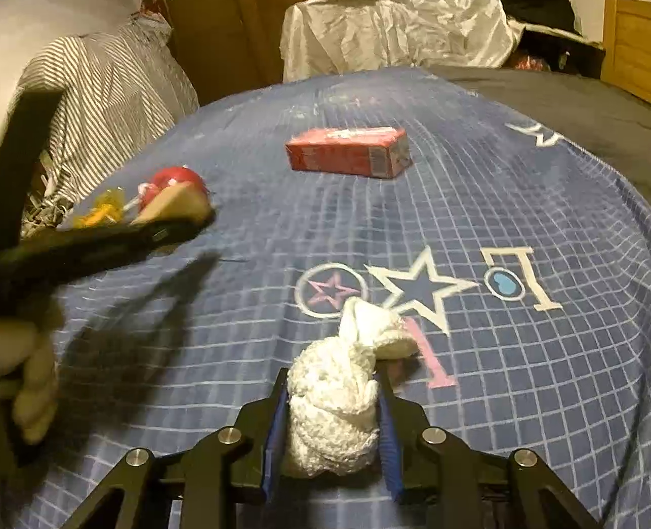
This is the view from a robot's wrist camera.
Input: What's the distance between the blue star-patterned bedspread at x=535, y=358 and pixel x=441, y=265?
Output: 81 mm.
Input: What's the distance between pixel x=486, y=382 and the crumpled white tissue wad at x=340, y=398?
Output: 73 mm.
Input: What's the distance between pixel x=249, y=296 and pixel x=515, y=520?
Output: 178 mm.
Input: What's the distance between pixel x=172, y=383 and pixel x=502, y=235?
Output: 229 mm.
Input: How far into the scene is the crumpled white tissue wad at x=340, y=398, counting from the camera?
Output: 93 mm.
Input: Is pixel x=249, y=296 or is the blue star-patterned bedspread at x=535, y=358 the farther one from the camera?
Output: Pixel x=249, y=296.
